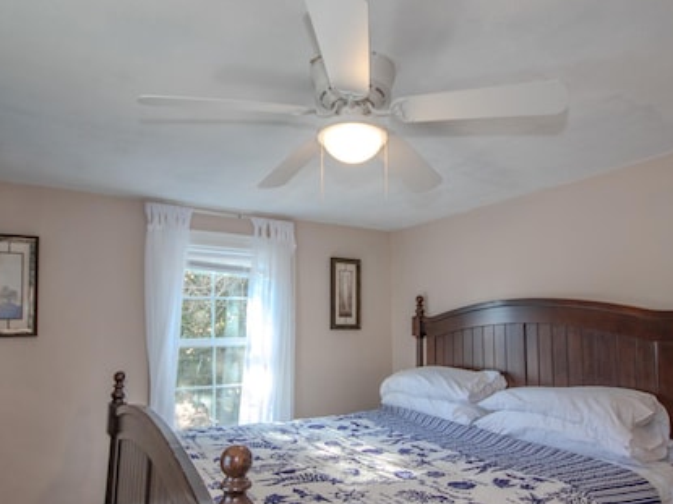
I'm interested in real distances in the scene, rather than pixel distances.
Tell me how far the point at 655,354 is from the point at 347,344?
2.40m

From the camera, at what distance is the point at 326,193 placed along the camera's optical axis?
3.30 metres

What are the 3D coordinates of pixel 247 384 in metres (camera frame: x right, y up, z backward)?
(-0.68, -1.03, -3.71)

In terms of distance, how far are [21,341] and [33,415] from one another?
18.4 inches

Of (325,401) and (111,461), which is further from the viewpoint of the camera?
(325,401)

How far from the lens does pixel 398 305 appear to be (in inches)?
174

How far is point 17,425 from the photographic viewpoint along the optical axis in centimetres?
299

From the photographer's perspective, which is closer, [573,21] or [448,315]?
[573,21]

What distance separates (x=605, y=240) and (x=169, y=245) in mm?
2820

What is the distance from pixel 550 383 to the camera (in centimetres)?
288

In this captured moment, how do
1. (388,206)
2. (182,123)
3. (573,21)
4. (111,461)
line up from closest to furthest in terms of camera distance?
(573,21), (182,123), (111,461), (388,206)

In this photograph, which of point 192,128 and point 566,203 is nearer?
point 192,128

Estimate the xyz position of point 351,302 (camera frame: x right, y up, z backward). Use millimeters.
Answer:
(133, -451, -4284)

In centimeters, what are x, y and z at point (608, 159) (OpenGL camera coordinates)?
(146, 49, -261)

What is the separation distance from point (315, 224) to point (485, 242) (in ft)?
4.72

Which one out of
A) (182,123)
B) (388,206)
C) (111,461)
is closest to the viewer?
(182,123)

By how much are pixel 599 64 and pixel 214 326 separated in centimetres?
308

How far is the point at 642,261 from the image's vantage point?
2591 mm

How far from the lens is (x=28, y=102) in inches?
79.6

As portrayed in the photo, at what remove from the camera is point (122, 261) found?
3411mm

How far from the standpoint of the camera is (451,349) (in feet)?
12.1

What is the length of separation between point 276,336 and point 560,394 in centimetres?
213

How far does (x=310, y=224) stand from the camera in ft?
13.8
